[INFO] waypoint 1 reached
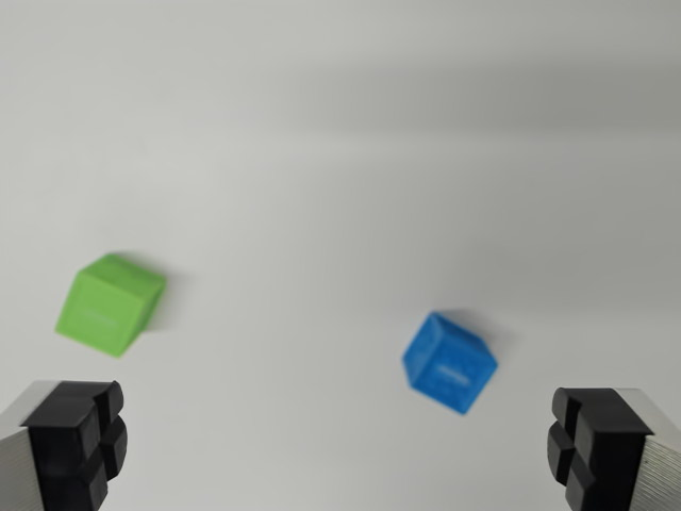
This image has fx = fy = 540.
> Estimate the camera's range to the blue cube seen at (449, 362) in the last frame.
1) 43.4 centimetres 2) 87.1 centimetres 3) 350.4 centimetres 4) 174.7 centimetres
1)
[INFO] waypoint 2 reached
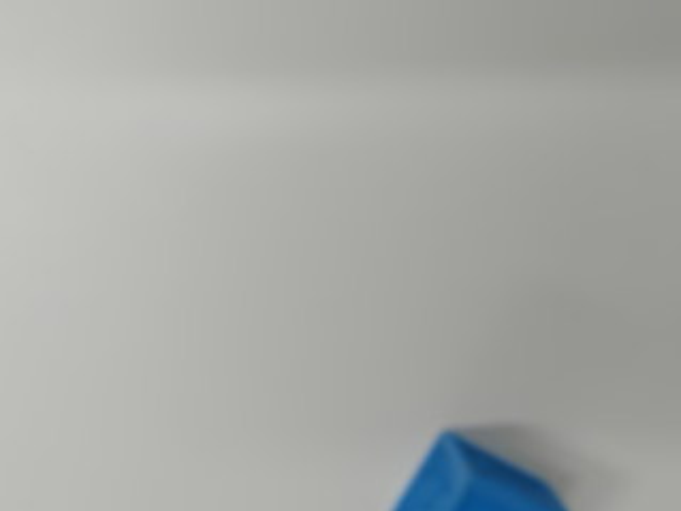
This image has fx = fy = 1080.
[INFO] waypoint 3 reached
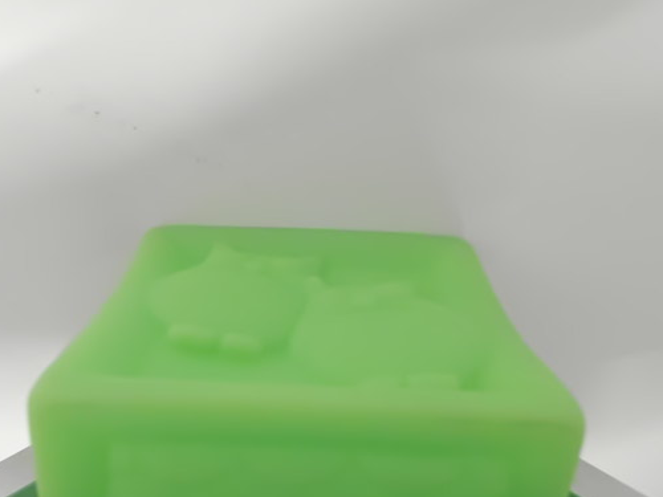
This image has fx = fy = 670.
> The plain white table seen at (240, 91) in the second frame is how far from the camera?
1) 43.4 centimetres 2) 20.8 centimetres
1)
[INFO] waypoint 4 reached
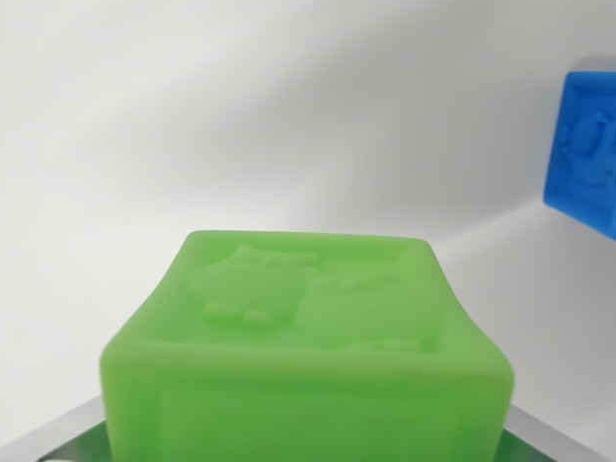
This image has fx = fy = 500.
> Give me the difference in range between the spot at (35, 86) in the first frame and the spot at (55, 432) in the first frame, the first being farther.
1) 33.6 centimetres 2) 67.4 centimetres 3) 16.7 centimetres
1)
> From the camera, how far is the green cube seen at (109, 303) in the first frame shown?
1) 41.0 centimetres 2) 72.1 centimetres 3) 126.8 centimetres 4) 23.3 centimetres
1)
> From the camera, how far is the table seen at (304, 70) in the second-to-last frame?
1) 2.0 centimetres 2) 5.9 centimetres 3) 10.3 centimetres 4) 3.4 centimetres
3)
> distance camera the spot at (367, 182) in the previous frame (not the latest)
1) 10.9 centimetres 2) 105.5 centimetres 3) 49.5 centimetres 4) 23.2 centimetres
1)
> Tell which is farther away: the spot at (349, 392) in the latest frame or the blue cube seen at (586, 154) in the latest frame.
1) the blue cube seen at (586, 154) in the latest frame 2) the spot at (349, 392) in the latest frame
1)
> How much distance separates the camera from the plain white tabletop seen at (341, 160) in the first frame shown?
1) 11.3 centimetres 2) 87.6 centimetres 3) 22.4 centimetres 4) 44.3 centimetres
4)
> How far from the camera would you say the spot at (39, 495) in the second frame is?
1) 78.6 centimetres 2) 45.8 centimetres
2)
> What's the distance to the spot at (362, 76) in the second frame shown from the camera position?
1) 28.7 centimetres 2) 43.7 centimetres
2)
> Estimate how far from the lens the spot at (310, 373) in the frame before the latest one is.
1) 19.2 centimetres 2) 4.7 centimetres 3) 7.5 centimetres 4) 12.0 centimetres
3)
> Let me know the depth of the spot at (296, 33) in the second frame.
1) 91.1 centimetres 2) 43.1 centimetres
2)
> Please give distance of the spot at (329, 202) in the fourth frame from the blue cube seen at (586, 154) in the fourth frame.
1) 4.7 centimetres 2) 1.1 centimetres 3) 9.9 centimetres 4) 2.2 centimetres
3)
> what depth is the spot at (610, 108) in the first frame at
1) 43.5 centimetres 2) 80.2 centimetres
1)
